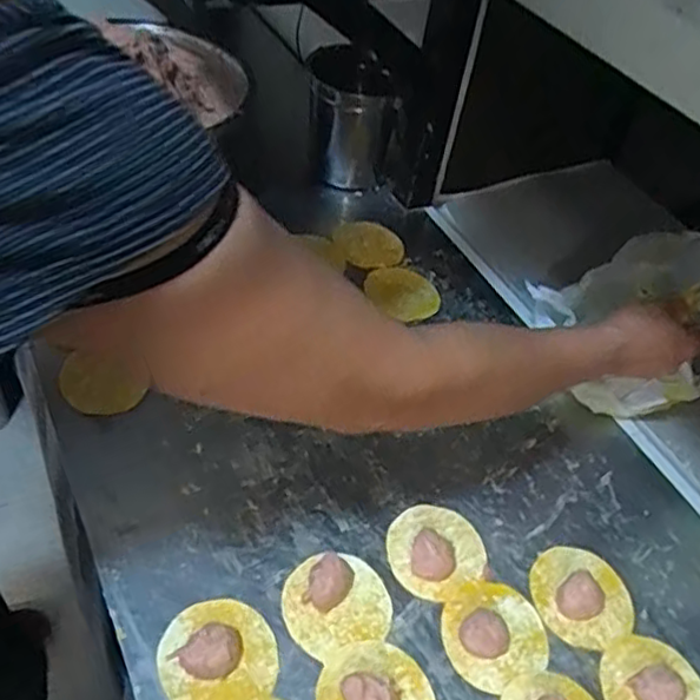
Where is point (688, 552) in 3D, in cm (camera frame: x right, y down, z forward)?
(28.6, 17.1, 61.7)

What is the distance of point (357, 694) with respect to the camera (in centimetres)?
48.4

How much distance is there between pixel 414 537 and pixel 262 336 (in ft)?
0.968

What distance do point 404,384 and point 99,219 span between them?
0.194 metres

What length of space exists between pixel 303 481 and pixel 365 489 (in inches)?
2.08

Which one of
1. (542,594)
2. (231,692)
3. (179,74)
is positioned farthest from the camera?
(179,74)

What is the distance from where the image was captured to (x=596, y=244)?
2.910 ft

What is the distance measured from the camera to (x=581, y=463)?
661 mm

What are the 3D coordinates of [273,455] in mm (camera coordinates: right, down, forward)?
(-65, 91, 628)

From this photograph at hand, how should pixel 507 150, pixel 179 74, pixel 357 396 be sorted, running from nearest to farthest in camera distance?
pixel 357 396 < pixel 179 74 < pixel 507 150

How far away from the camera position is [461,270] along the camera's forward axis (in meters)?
0.832

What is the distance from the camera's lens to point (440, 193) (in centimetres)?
92.8

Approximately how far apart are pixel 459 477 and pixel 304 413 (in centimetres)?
25.8

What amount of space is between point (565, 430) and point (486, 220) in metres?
0.339

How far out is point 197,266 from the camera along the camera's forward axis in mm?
314

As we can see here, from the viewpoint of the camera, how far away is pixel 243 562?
0.555 metres

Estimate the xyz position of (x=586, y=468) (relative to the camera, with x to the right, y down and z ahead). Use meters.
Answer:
(0.213, 0.107, 0.659)

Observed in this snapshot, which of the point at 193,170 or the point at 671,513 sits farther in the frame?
the point at 671,513

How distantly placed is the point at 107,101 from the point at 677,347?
0.503 m

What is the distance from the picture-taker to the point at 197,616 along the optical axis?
0.521 m

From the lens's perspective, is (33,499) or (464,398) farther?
(33,499)

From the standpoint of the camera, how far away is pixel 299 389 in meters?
0.394
